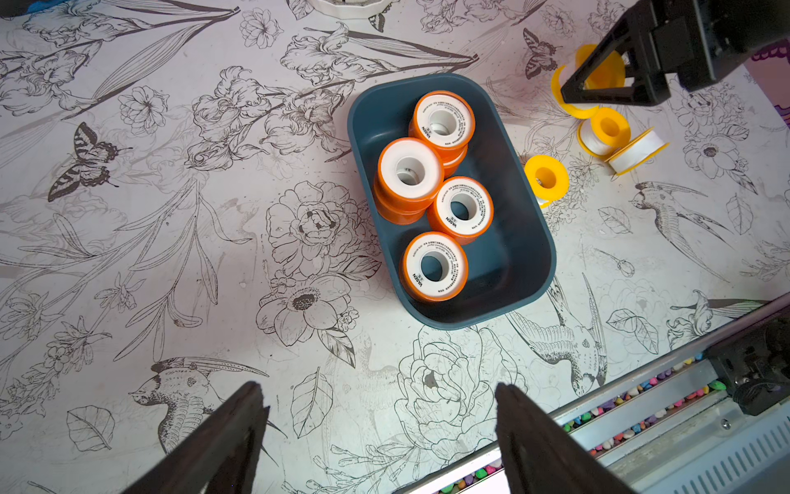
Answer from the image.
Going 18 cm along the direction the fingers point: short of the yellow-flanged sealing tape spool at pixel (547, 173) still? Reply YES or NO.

YES

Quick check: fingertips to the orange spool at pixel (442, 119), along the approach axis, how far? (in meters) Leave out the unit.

0.287

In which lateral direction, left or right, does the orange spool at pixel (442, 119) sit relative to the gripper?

right

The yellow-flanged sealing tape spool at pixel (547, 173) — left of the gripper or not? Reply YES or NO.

NO

